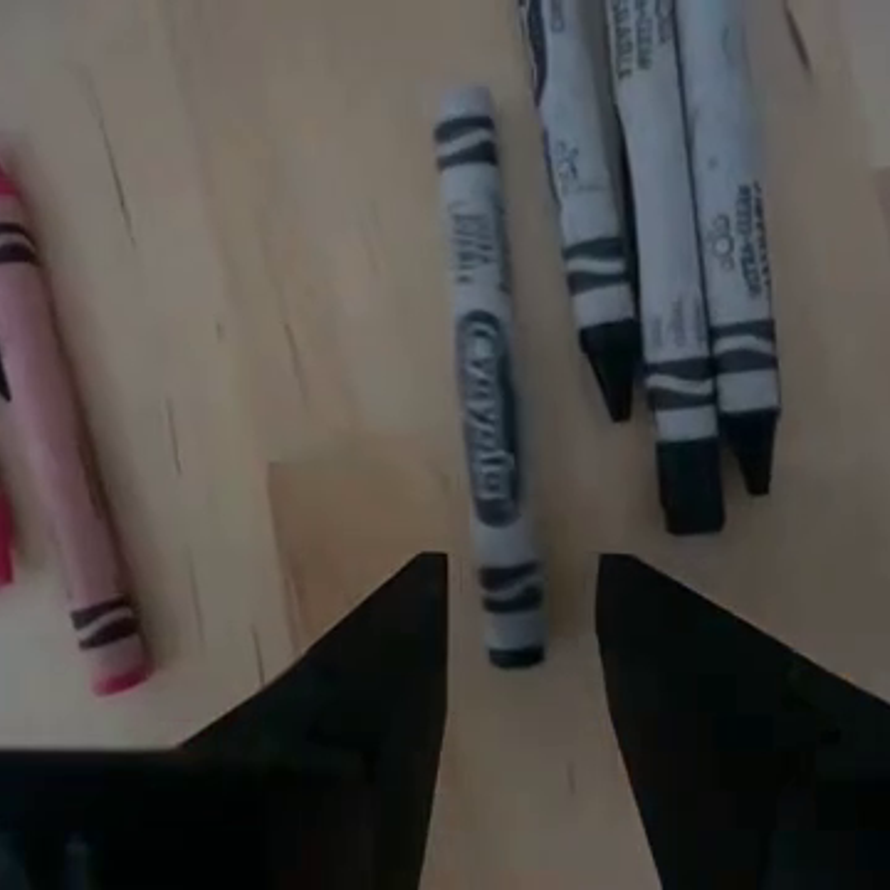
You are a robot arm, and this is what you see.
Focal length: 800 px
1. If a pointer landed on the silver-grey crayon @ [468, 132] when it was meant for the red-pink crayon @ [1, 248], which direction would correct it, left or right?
left
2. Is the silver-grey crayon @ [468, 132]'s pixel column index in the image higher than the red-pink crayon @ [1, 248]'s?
yes
